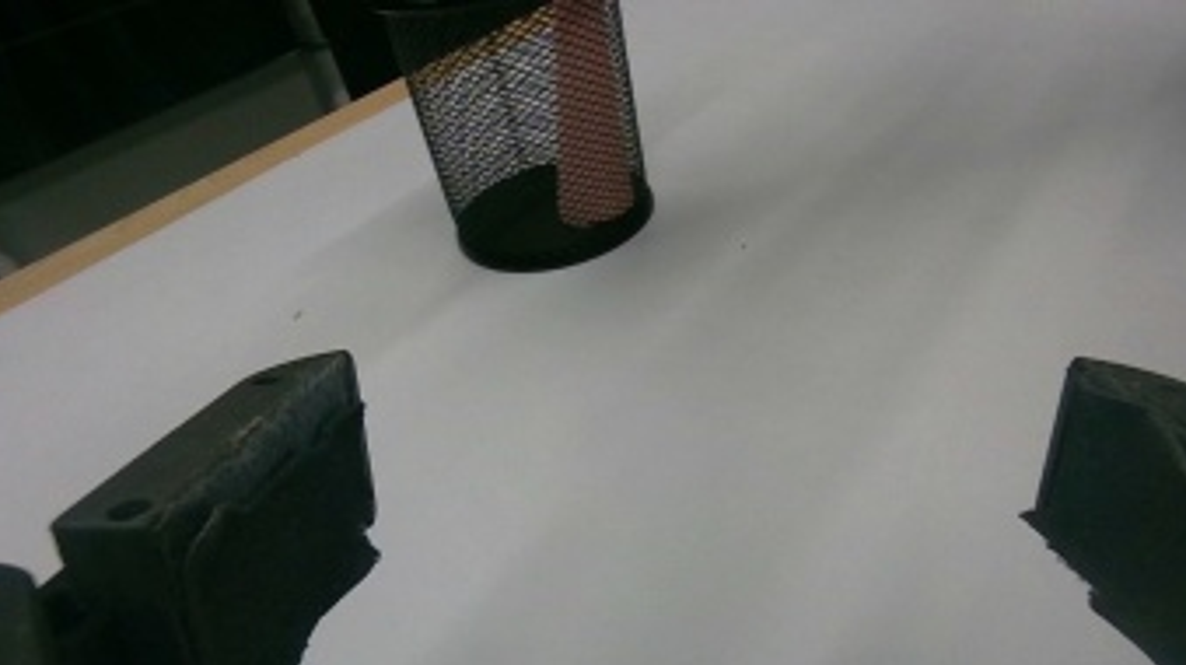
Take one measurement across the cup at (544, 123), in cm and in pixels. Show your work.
Physical size: about 7.5 cm
Opposite edges: (429, 143), (633, 109)
Size in pixels = sqrt((633 - 429)^2 + (143 - 109)^2) = 207 px
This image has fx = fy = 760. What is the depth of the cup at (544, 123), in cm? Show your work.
Distance from the camera = focal length * physical size / size in pixels = 760 * 7.5 / 207 = 27.5 cm
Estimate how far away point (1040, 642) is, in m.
0.152
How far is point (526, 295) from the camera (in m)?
0.279
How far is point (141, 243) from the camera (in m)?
0.370
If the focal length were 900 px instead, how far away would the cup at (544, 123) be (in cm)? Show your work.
Distance from the camera = focal length * physical size / size in pixels = 900 * 7.5 / 207 = 32.6 cm
